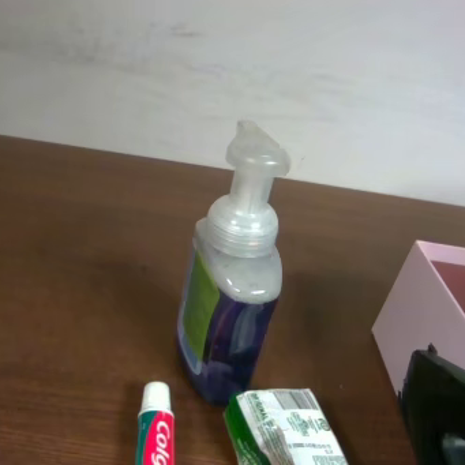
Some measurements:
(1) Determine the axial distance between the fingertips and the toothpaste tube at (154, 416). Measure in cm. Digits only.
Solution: 10.5
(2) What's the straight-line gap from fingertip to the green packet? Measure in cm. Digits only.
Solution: 17.1
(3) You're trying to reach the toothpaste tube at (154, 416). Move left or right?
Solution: left
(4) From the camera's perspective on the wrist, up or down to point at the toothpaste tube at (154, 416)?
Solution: down
